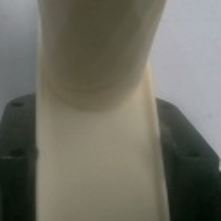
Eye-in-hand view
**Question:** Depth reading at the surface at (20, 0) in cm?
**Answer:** 17.5 cm

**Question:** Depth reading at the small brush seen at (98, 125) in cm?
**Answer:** 9.0 cm

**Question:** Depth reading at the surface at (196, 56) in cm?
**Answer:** 22.8 cm

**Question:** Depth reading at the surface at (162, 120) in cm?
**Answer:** 9.6 cm

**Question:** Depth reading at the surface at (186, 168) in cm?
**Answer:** 8.1 cm

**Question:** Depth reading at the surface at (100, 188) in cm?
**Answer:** 8.1 cm

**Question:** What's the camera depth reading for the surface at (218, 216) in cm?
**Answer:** 7.2 cm

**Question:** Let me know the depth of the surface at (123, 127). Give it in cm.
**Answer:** 9.0 cm

